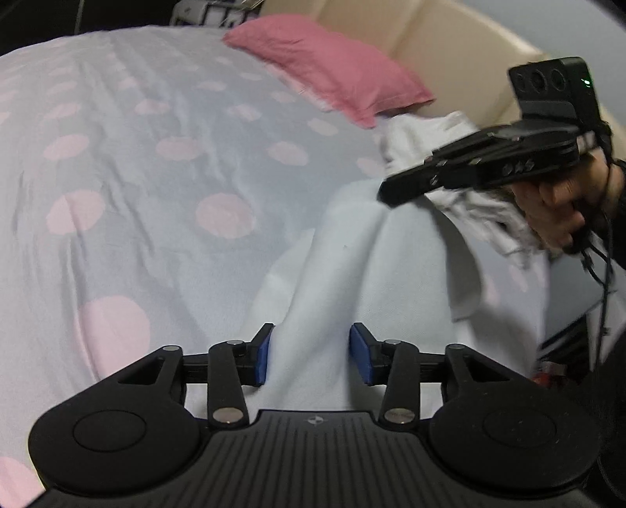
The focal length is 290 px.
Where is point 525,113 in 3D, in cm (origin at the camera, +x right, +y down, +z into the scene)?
(17.5, -12.4, 17.3)

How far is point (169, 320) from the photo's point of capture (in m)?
0.205

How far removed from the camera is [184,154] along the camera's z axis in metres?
0.340

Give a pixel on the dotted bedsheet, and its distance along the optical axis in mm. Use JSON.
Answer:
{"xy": [157, 156], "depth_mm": 318}

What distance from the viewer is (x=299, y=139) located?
49.4 centimetres

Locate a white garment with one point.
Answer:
(352, 274)

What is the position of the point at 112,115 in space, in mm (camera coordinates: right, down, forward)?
(-333, -240, 345)

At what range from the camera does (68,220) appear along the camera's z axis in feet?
0.689

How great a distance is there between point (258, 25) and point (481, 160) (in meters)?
1.055

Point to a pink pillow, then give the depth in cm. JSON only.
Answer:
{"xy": [333, 74], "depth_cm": 68.7}

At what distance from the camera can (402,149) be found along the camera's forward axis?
0.556 meters

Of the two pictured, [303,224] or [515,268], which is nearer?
[303,224]

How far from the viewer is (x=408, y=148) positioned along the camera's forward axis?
55.0 centimetres

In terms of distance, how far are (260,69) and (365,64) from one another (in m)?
0.313

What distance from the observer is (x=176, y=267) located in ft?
0.779

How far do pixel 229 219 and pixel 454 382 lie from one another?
0.275 m

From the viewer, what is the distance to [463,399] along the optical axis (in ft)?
0.201

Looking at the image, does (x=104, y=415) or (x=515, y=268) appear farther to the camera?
(x=515, y=268)

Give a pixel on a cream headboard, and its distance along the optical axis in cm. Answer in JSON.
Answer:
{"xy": [450, 43], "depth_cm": 72.7}

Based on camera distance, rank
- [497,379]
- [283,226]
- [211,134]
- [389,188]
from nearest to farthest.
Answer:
[497,379] → [389,188] → [283,226] → [211,134]

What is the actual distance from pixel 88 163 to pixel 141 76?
1.210 ft
